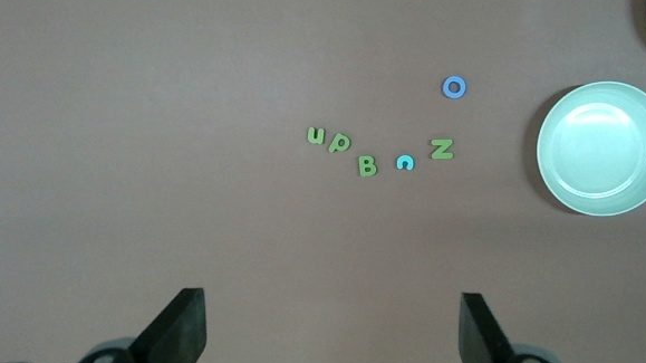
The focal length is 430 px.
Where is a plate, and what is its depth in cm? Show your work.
Pixel: (606, 144)
Edge pixels: (605, 82), (605, 215)
Size in the image = 215 - 82 = 133 px
Actual size ≈ 19.6 cm
Depth = focal length × actual size / size in the image = 430 × 19.6 / 133 = 63.4 cm
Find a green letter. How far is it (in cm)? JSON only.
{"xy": [442, 145], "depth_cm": 65.9}
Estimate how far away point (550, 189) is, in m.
0.633
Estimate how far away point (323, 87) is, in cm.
65.8
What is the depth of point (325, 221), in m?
0.672
